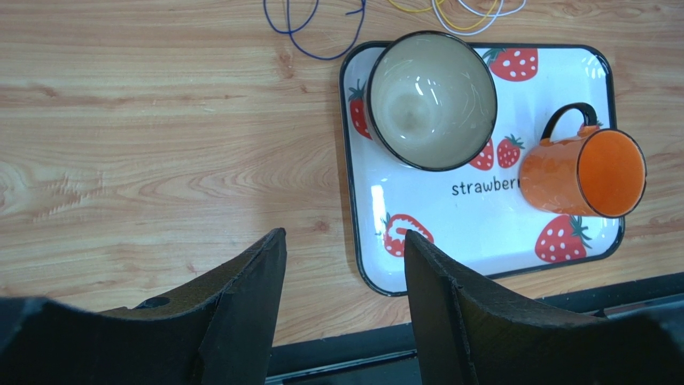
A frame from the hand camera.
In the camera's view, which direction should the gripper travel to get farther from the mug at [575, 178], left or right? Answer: Left
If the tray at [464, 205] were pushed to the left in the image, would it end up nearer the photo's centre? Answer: Yes
